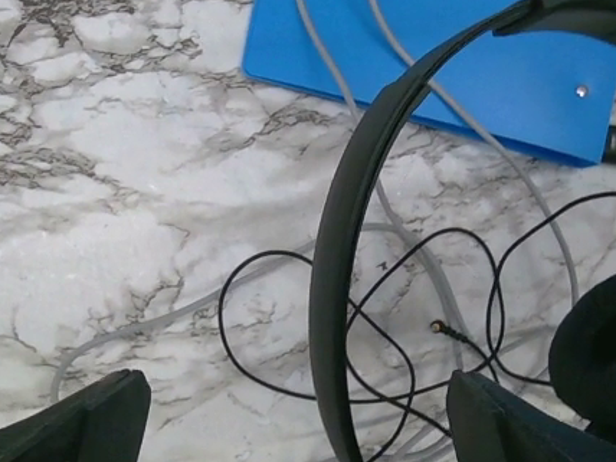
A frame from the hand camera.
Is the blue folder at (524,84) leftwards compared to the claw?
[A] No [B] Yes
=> A
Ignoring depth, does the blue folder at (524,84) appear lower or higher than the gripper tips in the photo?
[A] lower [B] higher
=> B
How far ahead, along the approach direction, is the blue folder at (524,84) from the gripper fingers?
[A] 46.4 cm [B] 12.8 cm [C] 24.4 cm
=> C
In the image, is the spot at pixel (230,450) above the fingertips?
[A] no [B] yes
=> A
